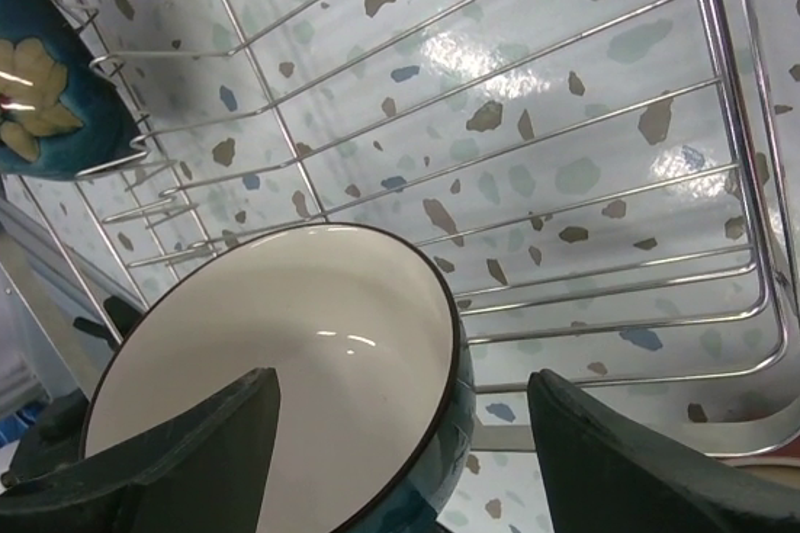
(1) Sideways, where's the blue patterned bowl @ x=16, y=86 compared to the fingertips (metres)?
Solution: Estimate: 0.178m to the left.
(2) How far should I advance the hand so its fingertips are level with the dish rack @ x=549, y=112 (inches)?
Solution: Around 5.5in to go.
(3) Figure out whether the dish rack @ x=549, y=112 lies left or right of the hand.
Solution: I'd say right.
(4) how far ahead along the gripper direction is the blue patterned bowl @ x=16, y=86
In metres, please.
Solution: 0.159m more.
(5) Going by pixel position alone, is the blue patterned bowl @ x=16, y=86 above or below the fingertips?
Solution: The blue patterned bowl @ x=16, y=86 appears above the fingertips in the 2D image.
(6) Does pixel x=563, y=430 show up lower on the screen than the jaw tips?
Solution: Yes.
